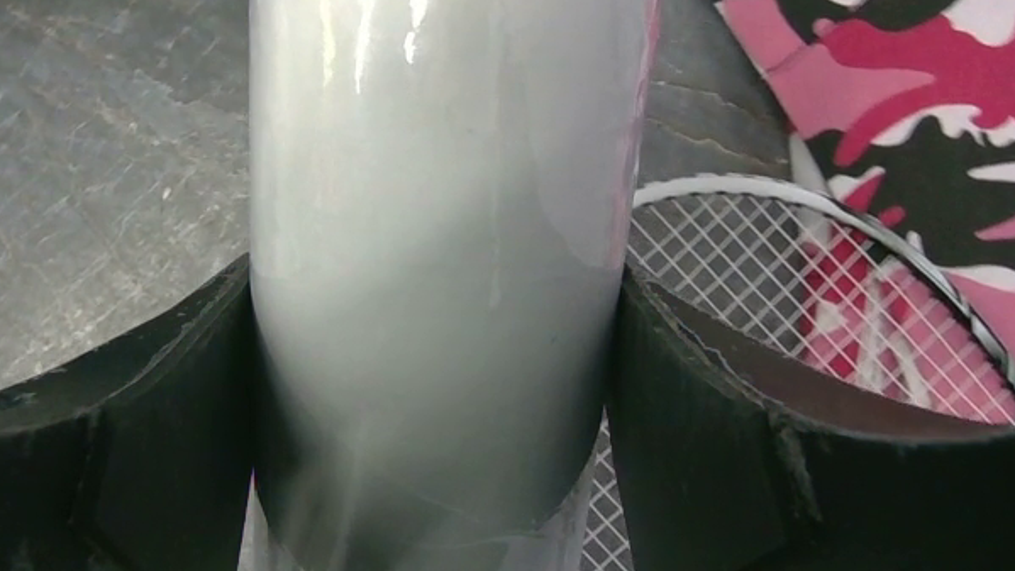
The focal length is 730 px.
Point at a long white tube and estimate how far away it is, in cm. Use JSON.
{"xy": [458, 97], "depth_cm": 9.2}
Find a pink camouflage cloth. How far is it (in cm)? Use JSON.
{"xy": [966, 97], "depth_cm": 29.7}
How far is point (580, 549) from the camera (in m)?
0.128
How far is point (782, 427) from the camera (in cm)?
6.5
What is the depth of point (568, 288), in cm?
10.4
